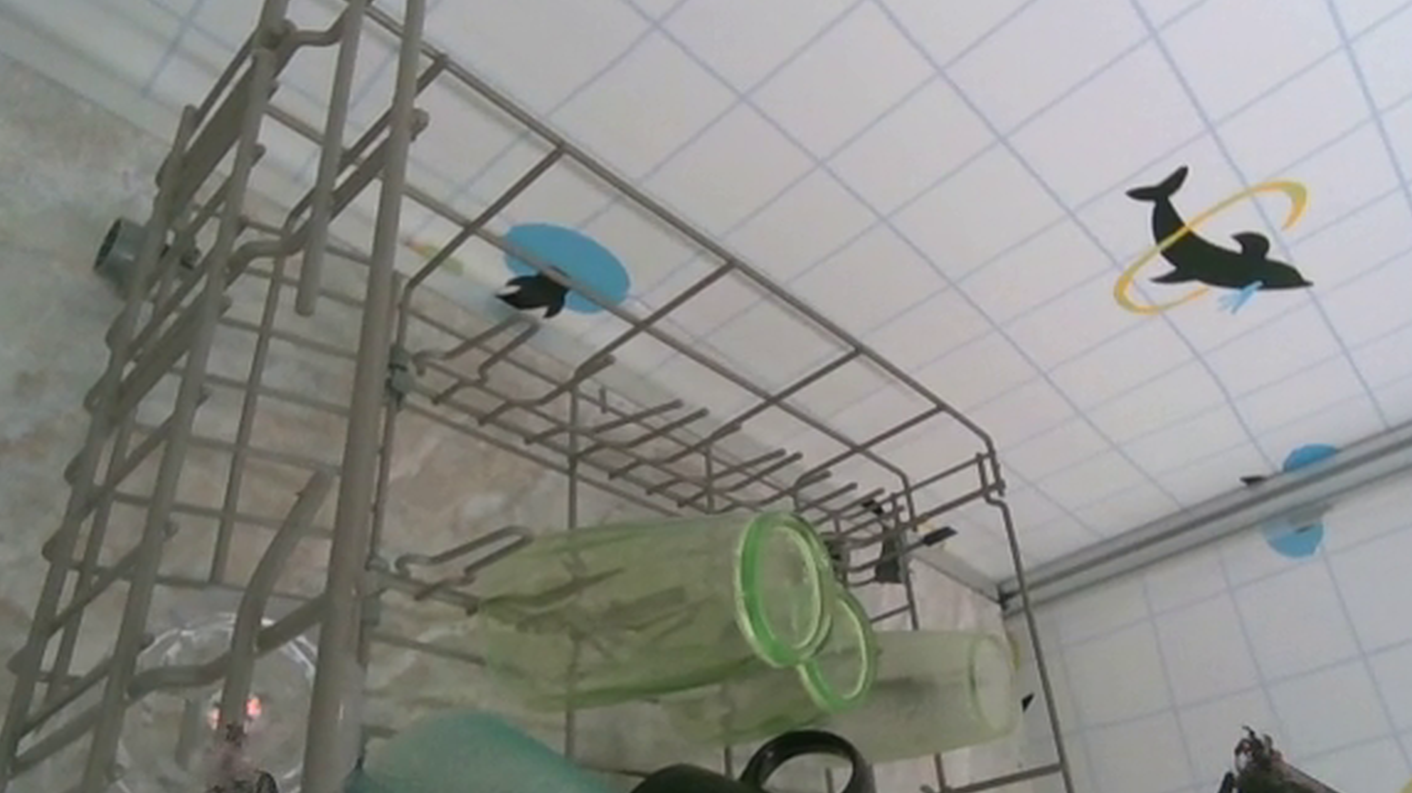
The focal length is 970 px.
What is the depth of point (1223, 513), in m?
0.90
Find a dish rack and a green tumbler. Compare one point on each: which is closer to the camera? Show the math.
Dish rack: at (304, 341), depth ≈ 46.1 cm
Green tumbler: at (614, 611), depth ≈ 39.3 cm
Comparison: 39.3 < 46.1
Answer: green tumbler
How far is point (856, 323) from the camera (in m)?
0.67
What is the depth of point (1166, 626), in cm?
92.7
